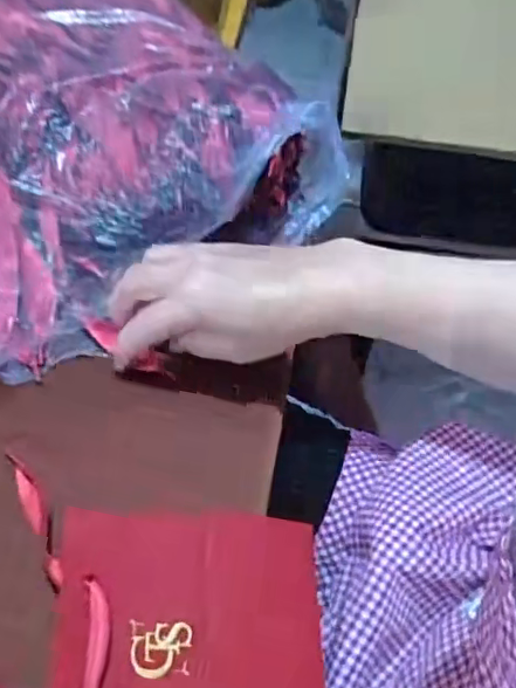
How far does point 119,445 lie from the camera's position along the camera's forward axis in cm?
42.3

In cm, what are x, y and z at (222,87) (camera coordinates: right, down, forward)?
(-2.3, -16.4, 45.4)

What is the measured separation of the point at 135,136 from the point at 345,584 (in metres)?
0.319

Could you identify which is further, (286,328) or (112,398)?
(112,398)

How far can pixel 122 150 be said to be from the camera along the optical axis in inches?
17.58

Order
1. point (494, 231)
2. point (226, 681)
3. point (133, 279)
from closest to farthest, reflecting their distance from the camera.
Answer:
1. point (226, 681)
2. point (133, 279)
3. point (494, 231)

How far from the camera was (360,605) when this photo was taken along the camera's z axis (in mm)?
392

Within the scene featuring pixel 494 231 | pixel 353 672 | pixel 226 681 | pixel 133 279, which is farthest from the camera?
pixel 494 231

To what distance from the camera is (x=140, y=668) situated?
307 millimetres

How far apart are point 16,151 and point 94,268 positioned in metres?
0.085

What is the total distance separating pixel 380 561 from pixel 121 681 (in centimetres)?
18.0

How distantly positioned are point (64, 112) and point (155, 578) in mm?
294

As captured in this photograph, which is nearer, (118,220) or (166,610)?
(166,610)

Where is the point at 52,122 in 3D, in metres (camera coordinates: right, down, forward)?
(-0.129, -0.136, 0.436)

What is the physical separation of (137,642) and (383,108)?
670mm

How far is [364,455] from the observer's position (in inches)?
17.97

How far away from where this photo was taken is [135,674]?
0.999 feet

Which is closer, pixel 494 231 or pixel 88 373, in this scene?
pixel 88 373

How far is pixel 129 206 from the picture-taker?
42.5 cm

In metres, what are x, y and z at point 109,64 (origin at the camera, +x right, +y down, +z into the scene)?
(-0.098, -0.181, 0.464)

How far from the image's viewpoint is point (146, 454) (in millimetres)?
426

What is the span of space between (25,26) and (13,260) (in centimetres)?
15.7

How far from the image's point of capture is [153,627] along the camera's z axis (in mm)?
321
